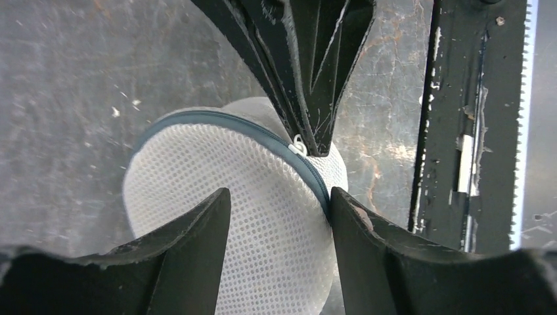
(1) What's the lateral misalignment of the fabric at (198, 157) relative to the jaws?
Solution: Close to 4.7cm left.
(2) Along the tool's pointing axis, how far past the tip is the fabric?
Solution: I'd say 2.4cm.
